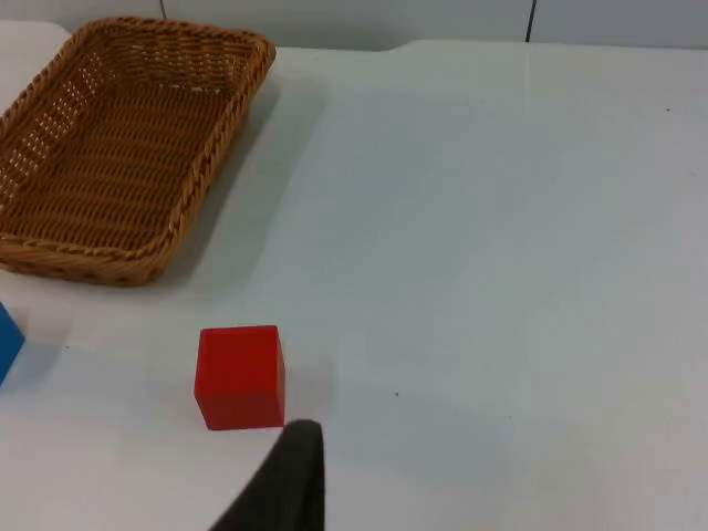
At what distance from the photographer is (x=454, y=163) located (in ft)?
1.975

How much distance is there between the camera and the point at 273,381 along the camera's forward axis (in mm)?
401

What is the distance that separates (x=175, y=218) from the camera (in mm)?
477

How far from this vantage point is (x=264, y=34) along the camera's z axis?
0.758m

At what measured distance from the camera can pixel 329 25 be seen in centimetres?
74.3

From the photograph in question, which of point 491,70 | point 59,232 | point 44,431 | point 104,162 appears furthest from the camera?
point 491,70

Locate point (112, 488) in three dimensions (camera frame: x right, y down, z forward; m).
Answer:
(-0.146, 0.124, 0.413)

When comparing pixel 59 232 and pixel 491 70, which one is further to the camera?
pixel 491 70

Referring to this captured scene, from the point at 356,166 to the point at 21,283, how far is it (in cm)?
28.9

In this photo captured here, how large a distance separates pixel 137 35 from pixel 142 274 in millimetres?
285

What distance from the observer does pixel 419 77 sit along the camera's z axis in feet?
2.257

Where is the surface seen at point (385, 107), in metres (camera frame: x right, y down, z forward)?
(0.032, -0.172, 0.657)

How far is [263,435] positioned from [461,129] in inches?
13.82

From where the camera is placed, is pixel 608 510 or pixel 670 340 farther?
pixel 670 340

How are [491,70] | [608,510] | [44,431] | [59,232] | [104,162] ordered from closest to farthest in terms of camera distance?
[608,510] → [44,431] → [59,232] → [104,162] → [491,70]

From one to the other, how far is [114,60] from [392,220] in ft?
1.064

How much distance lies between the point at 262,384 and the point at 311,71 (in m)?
0.409

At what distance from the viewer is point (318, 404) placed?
446mm

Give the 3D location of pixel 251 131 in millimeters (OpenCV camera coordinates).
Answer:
(-95, -145, 636)

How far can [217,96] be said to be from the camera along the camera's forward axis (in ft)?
2.132

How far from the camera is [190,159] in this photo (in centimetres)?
59.0

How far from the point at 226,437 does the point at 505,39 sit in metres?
0.530

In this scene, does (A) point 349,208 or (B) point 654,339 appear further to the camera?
(A) point 349,208
